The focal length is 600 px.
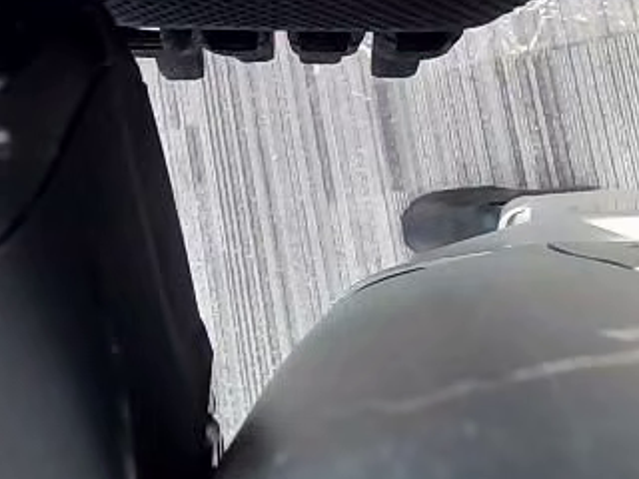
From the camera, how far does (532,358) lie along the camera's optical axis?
3.02 inches

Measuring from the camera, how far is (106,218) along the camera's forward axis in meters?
0.052

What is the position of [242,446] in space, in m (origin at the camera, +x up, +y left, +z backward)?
(-0.023, 0.009, -0.070)

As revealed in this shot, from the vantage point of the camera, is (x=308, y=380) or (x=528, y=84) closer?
(x=308, y=380)

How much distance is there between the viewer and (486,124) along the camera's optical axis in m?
0.585

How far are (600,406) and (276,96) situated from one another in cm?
57.2

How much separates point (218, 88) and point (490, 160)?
28.0cm

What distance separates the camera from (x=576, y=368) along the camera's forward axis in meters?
0.075

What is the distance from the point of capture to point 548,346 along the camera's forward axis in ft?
0.261

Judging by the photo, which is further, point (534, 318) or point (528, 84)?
point (528, 84)

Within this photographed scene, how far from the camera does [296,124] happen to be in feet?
2.003

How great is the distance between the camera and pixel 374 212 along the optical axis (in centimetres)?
60.7

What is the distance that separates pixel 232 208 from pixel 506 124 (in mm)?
279

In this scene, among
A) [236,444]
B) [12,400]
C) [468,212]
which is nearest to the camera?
[12,400]

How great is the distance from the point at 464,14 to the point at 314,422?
56mm

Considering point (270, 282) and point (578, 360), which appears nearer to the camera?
point (578, 360)

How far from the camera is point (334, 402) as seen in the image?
0.070 meters

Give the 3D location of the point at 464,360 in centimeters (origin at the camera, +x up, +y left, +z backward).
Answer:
(-1.4, -1.7, -7.6)

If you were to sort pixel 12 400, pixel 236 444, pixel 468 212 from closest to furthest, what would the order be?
pixel 12 400, pixel 236 444, pixel 468 212

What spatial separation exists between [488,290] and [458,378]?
1.01 inches

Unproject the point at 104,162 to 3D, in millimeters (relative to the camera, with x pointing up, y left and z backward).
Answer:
(7, 20, -52)

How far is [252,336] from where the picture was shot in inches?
24.90

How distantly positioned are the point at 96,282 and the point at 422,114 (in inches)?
22.38
